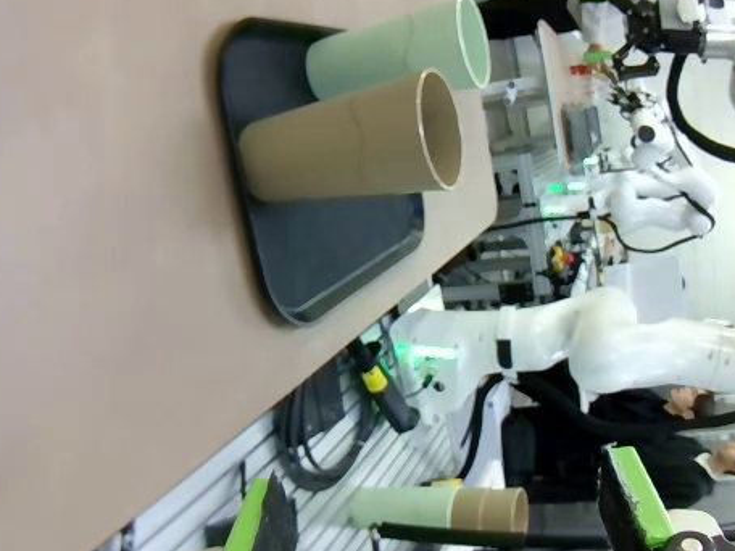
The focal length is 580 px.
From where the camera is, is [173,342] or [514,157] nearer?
[173,342]

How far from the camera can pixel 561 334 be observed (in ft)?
2.968

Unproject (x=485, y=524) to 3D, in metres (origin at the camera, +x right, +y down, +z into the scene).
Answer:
(0.150, 0.328, 0.714)

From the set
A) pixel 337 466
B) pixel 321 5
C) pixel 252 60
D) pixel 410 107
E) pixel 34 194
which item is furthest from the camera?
pixel 337 466

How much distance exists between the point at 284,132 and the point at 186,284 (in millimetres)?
129

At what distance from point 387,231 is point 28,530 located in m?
0.491

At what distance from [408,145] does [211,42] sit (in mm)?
185

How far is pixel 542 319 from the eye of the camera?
3.048 ft

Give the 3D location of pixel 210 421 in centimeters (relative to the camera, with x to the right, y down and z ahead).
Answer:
(-11.2, 10.3, 40.1)

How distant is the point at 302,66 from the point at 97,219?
0.277 metres

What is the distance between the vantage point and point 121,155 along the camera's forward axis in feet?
1.128

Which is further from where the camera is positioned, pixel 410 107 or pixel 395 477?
pixel 395 477

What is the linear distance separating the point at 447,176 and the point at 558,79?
2054 mm

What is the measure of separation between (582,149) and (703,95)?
2.739 meters

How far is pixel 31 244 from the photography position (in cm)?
28.5

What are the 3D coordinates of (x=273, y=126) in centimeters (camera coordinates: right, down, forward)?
(-7.1, -11.0, 42.6)

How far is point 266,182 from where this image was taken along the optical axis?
0.435 metres

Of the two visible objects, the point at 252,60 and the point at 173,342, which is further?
the point at 252,60

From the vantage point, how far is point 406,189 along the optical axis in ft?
1.309

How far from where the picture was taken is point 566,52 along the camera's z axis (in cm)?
246.7

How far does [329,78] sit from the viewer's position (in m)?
0.520

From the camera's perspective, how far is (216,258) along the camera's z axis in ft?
1.378

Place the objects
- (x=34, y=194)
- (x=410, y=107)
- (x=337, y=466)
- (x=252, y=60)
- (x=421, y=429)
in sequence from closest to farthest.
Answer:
1. (x=34, y=194)
2. (x=410, y=107)
3. (x=252, y=60)
4. (x=337, y=466)
5. (x=421, y=429)
